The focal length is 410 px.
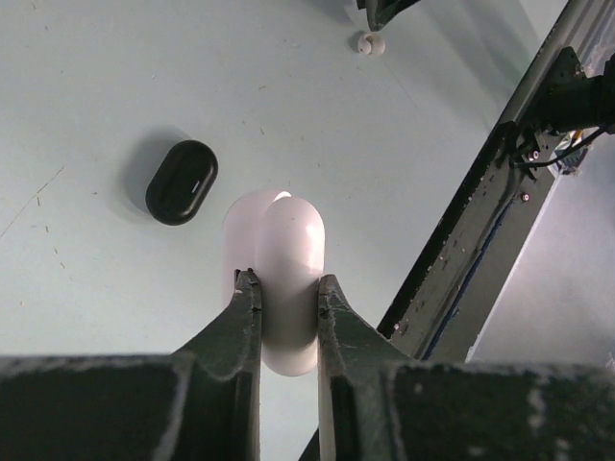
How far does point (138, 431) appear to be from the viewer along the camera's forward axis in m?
0.040

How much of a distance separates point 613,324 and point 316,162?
61.7cm

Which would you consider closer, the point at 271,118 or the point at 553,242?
the point at 271,118

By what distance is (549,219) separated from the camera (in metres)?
0.577

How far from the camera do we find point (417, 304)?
1.487 feet

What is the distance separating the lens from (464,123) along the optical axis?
490 mm

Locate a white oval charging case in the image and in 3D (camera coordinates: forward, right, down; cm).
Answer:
[289,250], at (13.1, -0.6, 0.6)

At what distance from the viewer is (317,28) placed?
38.3cm

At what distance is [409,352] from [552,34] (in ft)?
2.184

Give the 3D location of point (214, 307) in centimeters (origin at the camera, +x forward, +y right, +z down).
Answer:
(33.9, -7.6, 6.4)

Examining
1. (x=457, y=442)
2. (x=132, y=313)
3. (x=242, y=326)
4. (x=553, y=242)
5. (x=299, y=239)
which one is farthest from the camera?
(x=553, y=242)

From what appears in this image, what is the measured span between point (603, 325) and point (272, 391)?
1.938 feet

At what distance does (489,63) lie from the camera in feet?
1.673

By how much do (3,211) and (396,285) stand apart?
34.8 centimetres

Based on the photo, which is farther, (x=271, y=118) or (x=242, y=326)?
(x=271, y=118)

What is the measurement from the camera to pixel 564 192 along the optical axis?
1.955ft

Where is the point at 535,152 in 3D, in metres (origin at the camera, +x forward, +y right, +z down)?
(0.540, 0.297, -0.102)

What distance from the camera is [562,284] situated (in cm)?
59.9
